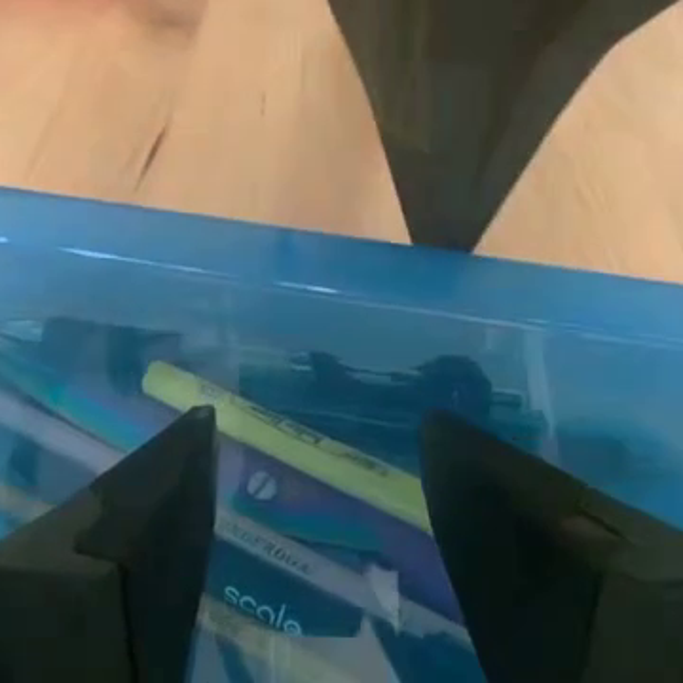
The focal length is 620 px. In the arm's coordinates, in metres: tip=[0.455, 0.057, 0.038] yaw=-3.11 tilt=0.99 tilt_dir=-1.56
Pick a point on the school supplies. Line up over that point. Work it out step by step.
School supplies: at (270, 446)
Where the gripper would land: (311, 520)
Offset right in the image ~ -0.009 m
Offset up in the image ~ 0.017 m
Image right, in the arm's axes = (cos(yaw), sin(yaw)) = (cos(-3.11), sin(-3.11)) = (-1.000, -0.032)
Image up, in the arm's axes = (-sin(yaw), cos(yaw)) = (0.032, -1.000)
Move = offset right * image right + offset up * image up = -0.009 * (-1.000, -0.032) + 0.017 * (0.032, -1.000) = (0.010, -0.017) m
Goal = tip + move = (0.455, 0.057) + (0.010, -0.017) = (0.465, 0.040) m
Length of the move = sqrt(0.010**2 + (-0.017)**2) = 0.01972 m
Lined up before the move (within 0.02 m)? 0.01972 < 0.02, so yes
